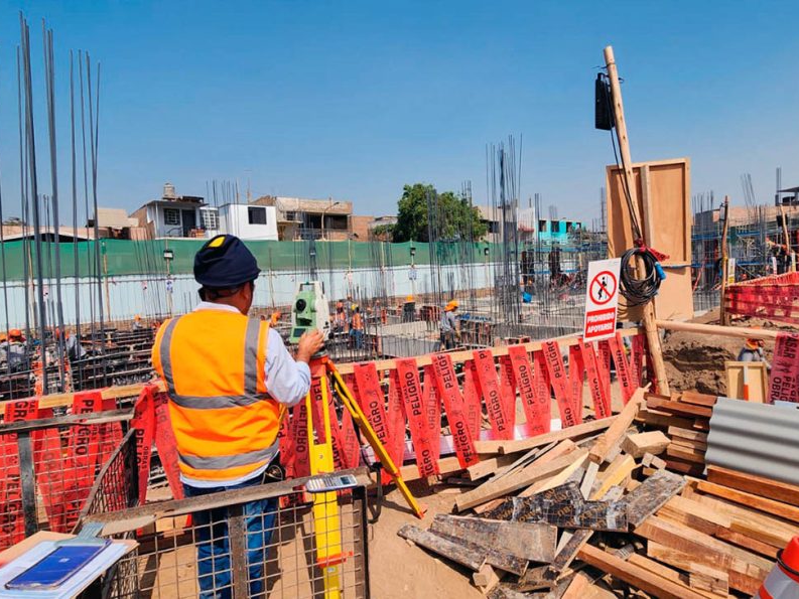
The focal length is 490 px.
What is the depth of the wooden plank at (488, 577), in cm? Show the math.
Edges: (496, 569), (477, 589)
Actual size ≈ 18.1 cm
Apparent size = sqrt((496 - 477)^2 + (589 - 569)^2) = 28 px
Depth = focal length * actual size / apparent size = 490 * 18.1 / 28 = 316.8 cm
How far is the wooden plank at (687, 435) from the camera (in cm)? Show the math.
Edges: (667, 431), (707, 439)
Actual size ≈ 34.4 cm
Apparent size = sqrt((707 - 667)^2 + (439 - 431)^2) = 41 px
Depth = focal length * actual size / apparent size = 490 * 34.4 / 41 = 411.1 cm
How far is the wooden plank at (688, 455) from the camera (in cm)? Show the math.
Edges: (666, 449), (704, 457)
Actual size ≈ 32.2 cm
Apparent size = sqrt((704 - 666)^2 + (457 - 449)^2) = 39 px
Depth = focal length * actual size / apparent size = 490 * 32.2 / 39 = 404.6 cm
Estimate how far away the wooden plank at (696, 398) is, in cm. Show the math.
Edges: (680, 394), (715, 402)
Actual size ≈ 32.0 cm
Apparent size = sqrt((715 - 680)^2 + (402 - 394)^2) = 36 px
Depth = focal length * actual size / apparent size = 490 * 32.0 / 36 = 435.6 cm
